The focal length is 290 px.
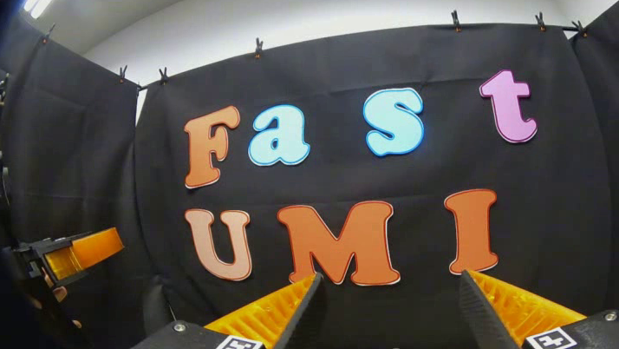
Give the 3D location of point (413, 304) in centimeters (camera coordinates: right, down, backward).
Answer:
(30.7, 49.2, -77.3)

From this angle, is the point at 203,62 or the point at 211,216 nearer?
the point at 211,216

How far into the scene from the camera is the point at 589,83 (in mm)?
586

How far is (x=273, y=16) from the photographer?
1599 millimetres

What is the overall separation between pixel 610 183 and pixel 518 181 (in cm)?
40.9

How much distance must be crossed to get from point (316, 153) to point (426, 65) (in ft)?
1.670

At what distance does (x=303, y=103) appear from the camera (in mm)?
910

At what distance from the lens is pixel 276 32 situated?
1.571 m

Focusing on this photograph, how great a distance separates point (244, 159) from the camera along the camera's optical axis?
0.951 m

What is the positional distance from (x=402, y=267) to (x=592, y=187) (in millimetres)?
757

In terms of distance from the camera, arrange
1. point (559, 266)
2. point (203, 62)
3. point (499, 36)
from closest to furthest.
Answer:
point (559, 266) → point (499, 36) → point (203, 62)

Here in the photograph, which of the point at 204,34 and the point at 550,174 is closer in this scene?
the point at 550,174

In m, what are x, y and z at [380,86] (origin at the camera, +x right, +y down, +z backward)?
(0.224, -0.331, -0.851)

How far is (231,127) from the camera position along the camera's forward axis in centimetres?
97.4

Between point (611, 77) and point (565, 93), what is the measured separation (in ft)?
0.703

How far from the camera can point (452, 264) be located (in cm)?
74.6

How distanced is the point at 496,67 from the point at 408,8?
1.031 metres

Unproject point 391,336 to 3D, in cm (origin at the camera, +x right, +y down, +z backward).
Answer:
(23.1, 64.1, -78.0)

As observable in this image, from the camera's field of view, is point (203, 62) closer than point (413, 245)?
No

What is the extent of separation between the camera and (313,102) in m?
0.901

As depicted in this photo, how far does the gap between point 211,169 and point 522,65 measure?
1.229 meters

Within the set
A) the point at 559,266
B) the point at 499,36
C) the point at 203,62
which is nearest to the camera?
the point at 559,266

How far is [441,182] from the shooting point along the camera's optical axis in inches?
30.52
